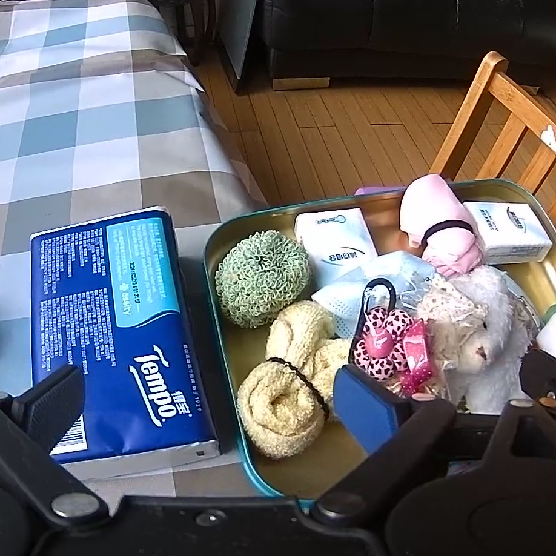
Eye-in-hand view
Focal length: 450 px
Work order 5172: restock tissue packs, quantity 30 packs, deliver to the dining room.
Query: Give the depth of the white plush toy at (492, 332) relative to the camera.
Result: 20.2 centimetres.
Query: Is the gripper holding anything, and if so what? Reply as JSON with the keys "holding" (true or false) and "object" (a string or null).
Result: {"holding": false, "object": null}
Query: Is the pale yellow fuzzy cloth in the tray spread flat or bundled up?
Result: Bundled up with a dark band
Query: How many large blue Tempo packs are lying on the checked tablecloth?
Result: There is one large blue Tempo pack on the tablecloth.
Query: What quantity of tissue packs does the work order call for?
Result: 30 packs
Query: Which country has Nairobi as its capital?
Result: Kenya
